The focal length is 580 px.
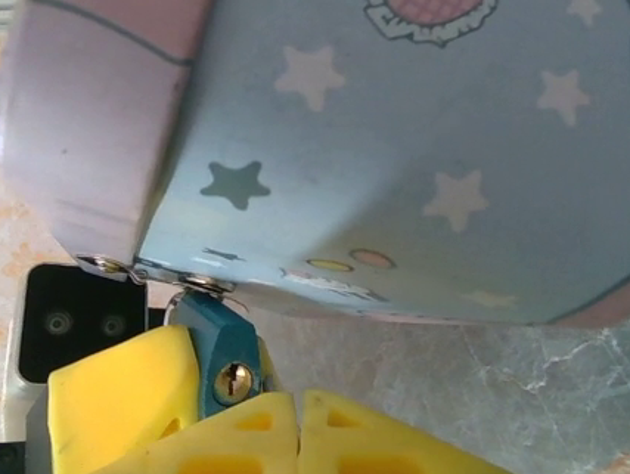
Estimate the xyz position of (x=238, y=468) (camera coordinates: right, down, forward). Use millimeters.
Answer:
(-10, 29, 74)

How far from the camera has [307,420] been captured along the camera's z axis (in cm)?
8.1

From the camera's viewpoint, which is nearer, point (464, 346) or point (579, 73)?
point (579, 73)

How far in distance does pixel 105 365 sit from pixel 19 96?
0.247 ft

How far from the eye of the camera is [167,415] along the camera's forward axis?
11.1 centimetres

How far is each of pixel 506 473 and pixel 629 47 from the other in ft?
0.174

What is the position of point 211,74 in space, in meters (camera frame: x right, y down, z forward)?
(-0.011, -0.018, 0.063)

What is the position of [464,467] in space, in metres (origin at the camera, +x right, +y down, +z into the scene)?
(0.017, 0.027, 0.070)

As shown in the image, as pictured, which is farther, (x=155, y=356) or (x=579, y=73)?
(x=155, y=356)

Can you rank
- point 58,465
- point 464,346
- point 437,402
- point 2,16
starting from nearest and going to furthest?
1. point 58,465
2. point 464,346
3. point 437,402
4. point 2,16

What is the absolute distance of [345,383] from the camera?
338 millimetres

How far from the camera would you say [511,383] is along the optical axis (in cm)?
18.9

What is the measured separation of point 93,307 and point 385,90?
16.5cm

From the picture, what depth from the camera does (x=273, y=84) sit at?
0.064 meters

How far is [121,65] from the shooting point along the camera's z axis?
0.060m

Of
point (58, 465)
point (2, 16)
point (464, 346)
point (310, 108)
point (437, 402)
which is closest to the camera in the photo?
point (310, 108)

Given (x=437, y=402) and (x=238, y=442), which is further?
(x=437, y=402)

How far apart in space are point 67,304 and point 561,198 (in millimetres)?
171

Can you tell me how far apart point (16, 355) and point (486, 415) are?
0.517ft

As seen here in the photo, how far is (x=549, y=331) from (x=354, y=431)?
108 millimetres

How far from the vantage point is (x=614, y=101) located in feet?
0.228

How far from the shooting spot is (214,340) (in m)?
0.113

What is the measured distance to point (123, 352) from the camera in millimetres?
123
